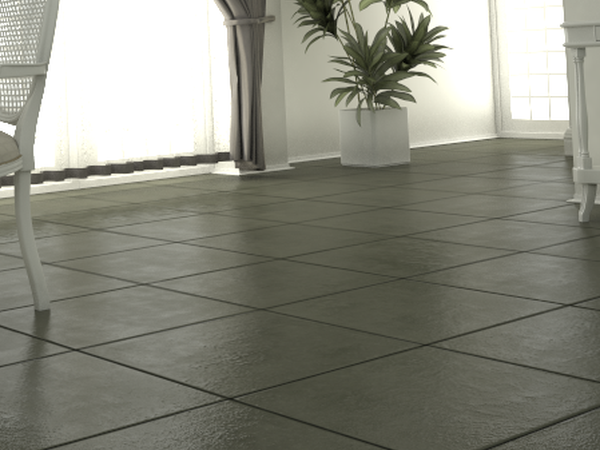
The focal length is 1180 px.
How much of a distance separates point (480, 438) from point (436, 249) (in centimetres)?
209

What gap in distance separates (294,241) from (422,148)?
412 cm

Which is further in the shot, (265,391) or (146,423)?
(265,391)

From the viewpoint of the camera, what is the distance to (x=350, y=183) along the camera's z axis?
6568 millimetres

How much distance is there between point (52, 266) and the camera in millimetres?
4273

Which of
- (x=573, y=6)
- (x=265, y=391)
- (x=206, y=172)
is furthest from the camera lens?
(x=206, y=172)

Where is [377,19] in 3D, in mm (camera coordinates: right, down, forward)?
(562, -1468, 8425)

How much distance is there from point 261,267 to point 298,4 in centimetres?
374

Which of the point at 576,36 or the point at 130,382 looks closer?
the point at 130,382

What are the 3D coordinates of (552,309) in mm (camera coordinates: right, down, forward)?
(681, 218, 3349)

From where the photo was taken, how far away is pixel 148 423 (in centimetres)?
244

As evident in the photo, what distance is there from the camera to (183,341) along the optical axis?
3.11m

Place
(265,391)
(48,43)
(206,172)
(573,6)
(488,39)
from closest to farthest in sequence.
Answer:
(265,391) → (48,43) → (573,6) → (206,172) → (488,39)

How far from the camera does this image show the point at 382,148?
7.42 metres

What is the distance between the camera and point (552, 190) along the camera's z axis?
19.5 feet

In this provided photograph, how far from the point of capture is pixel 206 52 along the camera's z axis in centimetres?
694

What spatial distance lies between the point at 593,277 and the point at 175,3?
365 cm

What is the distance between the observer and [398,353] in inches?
115

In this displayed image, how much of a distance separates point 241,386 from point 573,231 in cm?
231

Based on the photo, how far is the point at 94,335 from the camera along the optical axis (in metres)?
3.19

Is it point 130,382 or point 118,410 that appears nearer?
point 118,410

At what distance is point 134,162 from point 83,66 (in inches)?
26.3

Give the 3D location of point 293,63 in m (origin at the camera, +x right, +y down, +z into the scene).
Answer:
(-0.04, -1.08, 7.91)
